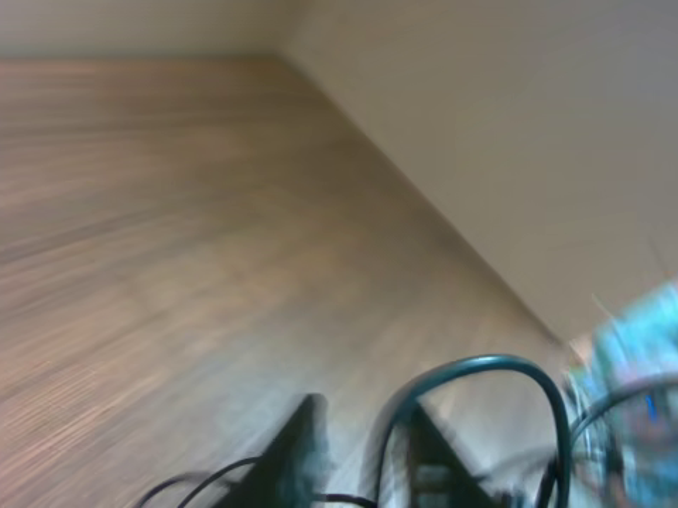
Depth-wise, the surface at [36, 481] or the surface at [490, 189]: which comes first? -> surface at [36, 481]
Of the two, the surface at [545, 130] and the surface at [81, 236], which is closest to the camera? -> surface at [81, 236]
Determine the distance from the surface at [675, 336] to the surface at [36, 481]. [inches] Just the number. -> 100.1
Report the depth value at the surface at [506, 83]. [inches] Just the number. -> 29.2
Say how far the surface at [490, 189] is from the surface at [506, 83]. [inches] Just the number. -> 7.1
